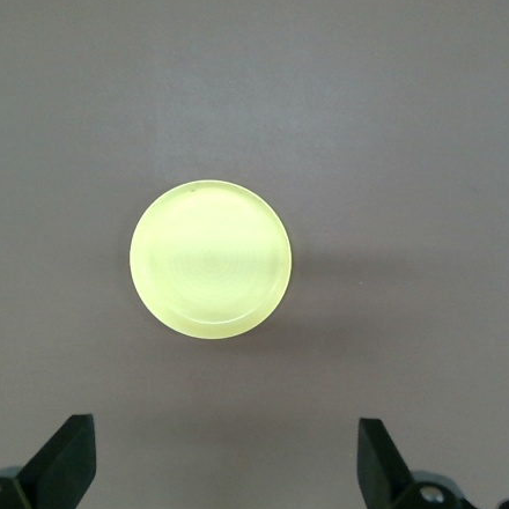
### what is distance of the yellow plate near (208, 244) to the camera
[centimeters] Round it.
Roughly 53cm from the viewpoint.

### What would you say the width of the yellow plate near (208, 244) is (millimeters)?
Around 186mm across.

